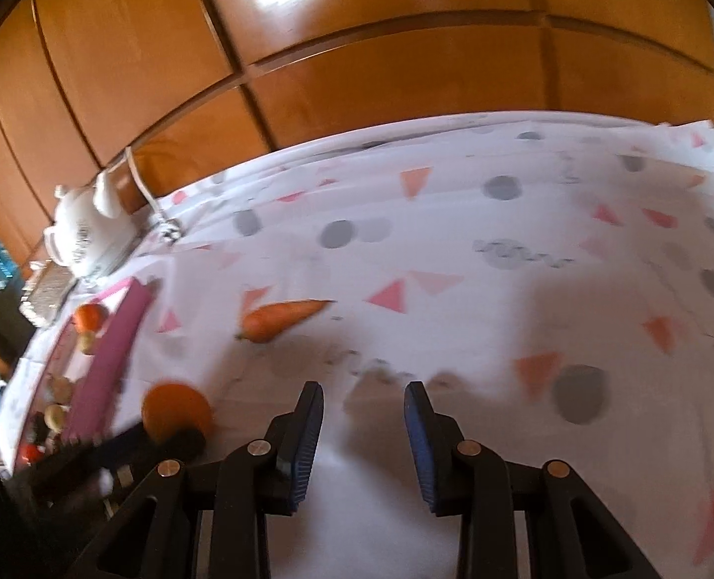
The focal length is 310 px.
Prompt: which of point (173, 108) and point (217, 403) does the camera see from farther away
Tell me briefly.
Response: The farther one is point (173, 108).

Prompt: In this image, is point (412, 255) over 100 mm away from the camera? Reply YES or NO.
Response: YES

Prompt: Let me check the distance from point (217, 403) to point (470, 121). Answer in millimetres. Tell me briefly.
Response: Roughly 370 mm.

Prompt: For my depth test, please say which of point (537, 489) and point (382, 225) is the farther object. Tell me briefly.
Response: The more distant is point (382, 225).

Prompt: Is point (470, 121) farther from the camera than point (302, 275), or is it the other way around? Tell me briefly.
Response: Farther: point (470, 121)

